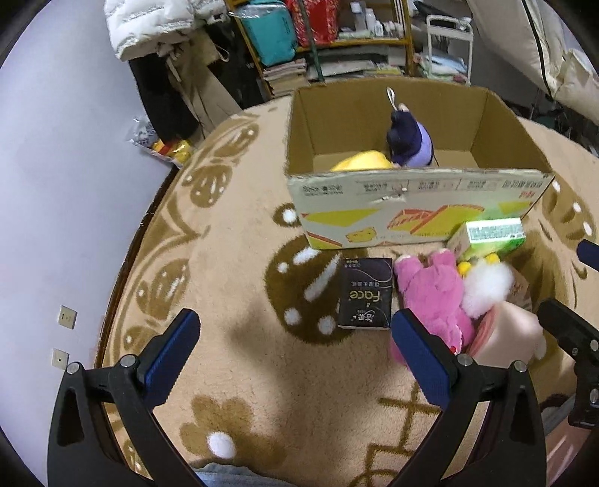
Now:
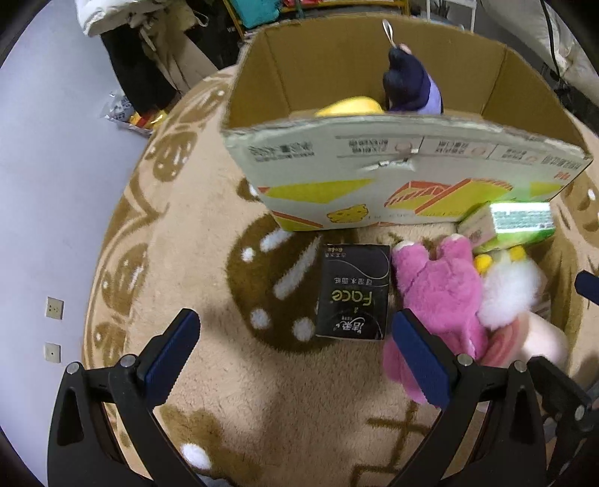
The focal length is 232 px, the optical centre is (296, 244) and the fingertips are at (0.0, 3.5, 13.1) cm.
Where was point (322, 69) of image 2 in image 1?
[341, 122]
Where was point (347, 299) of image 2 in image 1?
[361, 297]
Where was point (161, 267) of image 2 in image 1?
[203, 278]
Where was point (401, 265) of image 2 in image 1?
[401, 272]
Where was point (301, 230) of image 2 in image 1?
[326, 248]
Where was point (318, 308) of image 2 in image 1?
[339, 304]
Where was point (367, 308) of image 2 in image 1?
[376, 304]
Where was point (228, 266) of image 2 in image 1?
[266, 276]
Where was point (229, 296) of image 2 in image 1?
[266, 300]
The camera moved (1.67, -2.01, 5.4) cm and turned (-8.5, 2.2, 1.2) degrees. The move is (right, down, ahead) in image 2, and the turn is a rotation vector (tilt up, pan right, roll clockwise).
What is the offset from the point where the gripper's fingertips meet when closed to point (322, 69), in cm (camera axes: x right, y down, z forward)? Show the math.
Match in image 1: (341, 122)
Lens distortion: large, but it mostly cancels out here
With the camera's turn undone = (341, 122) rotated by (8.5, -2.2, -1.2) degrees = (333, 74)
Parallax in x = 333 - 322 = 11 px
Pixels from centre = 333 - 296 = 37 px
Depth = (focal length * move right - pixels from centre * move ahead) / parallax = (232 * 1.67 - 37 * 5.4) / 11 = (387.44 - 199.8) / 11 = 187.64 / 11 = 17.1 cm
Right of the camera ~ 2.5 cm
Down from the camera ~ -16.4 cm
From the fingertips = (right, down, depth) - fingertips = (2.5, -16.4, 17.1) - (0.0, 3.5, 13.1) = (2.5, -19.9, 4.0) cm
Between the fingers? no
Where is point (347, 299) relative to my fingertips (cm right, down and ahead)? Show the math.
Match in image 1: (361, 297)
Lens distortion: small
With the camera's turn undone = (361, 297) rotated by (8.5, -2.2, -1.2) degrees = (351, 260)
Parallax in y = 260 - 299 = -39 px
Pixels from centre = 260 - 244 = 16 px
Depth = (focal length * move down - pixels from centre * move ahead) / parallax = (232 * (-2.01) - 16 * 5.4) / (-39) = (-466.32 - 86.4) / (-39) = -552.72 / (-39) = 14.2 cm
Right of the camera ~ 3.3 cm
Down from the camera ~ 3.5 cm
From the fingertips = (right, down, depth) - fingertips = (3.3, 3.5, 14.2) - (0.0, 3.5, 13.1) = (3.3, 0.0, 1.1) cm
Between the fingers? maybe
